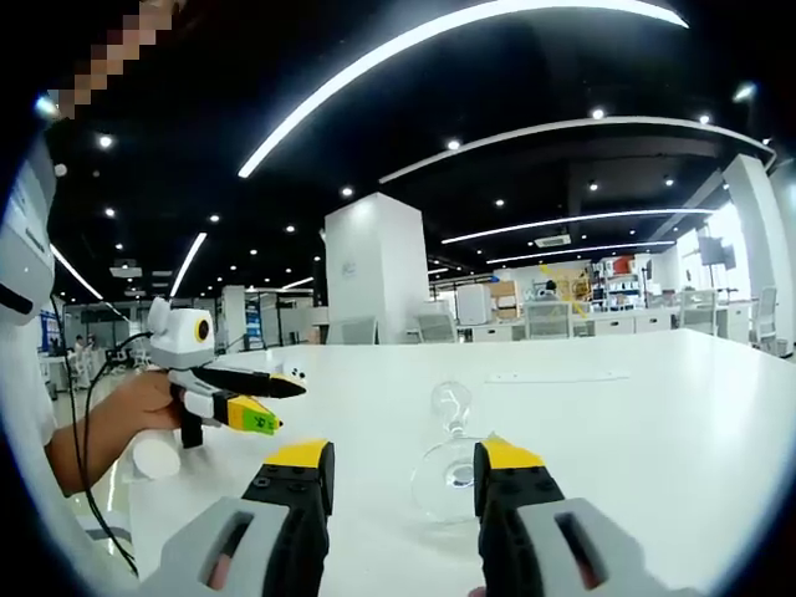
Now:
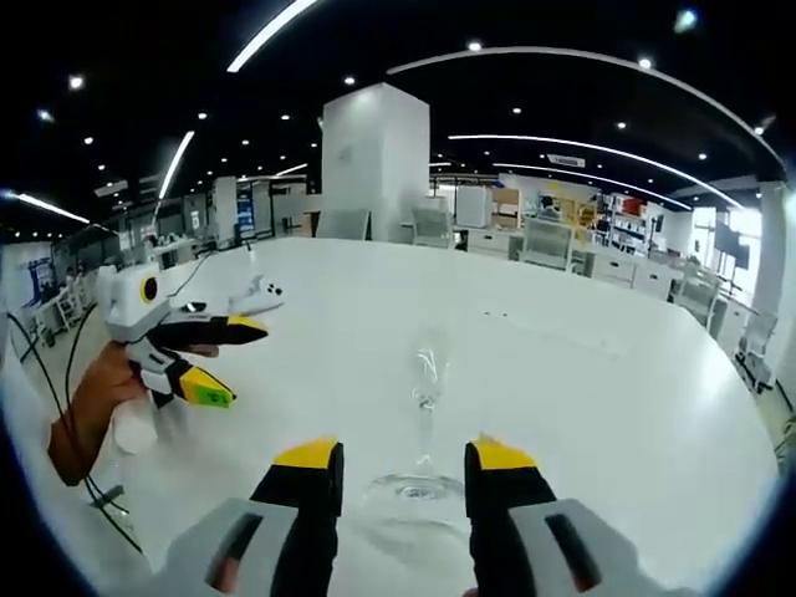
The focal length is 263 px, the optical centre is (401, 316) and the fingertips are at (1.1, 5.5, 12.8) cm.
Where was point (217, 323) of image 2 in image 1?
[259, 376]
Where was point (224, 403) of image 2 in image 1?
[270, 430]
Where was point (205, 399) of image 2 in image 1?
[251, 424]
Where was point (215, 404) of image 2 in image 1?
[260, 430]
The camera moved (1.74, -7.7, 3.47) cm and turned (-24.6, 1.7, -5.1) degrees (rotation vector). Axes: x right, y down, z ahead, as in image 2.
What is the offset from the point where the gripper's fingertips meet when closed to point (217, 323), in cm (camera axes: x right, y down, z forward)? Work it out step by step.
Match in image 1: (259, 376)
Lens distortion: significant, but it mostly cancels in the depth
Corrected for the turn = (259, 376) rotated by (24.6, -1.7, 5.1) degrees = (248, 248)
Shift in y = 248 - 323 = -75 px
Pixels from centre = 248 - 316 = -68 px
Depth = (focal length * move down - pixels from centre * move ahead) / shift = (263 * (-7.7) - (-68) * 3.47) / (-75) = (-2025.1 - (-235.96)) / (-75) = -1789.14 / (-75) = 23.9 cm
Right of the camera ≈ -20.4 cm
Down from the camera ≈ 0.8 cm
From the fingertips = (right, down, depth) - fingertips = (-20.4, 0.8, 23.9) - (1.1, 5.5, 12.8) = (-21.5, -4.7, 11.1) cm
Between the fingers? no
